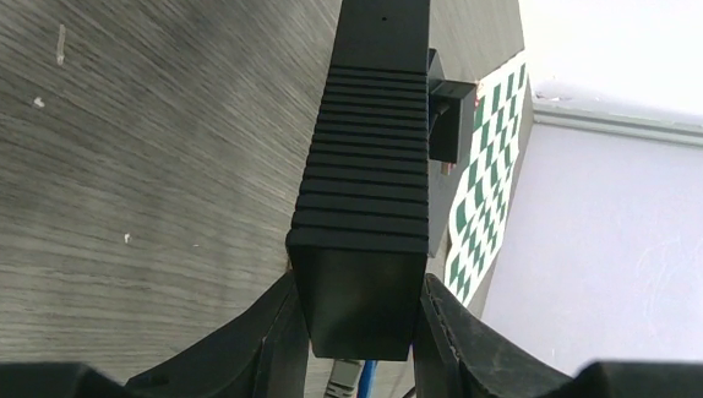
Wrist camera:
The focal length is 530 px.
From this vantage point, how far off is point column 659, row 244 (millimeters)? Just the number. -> 861
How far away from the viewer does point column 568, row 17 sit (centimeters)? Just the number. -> 68.0
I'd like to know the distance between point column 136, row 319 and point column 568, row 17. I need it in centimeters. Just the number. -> 66.4
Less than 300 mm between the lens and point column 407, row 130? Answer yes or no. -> Yes.
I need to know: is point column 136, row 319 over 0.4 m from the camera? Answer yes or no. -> No.
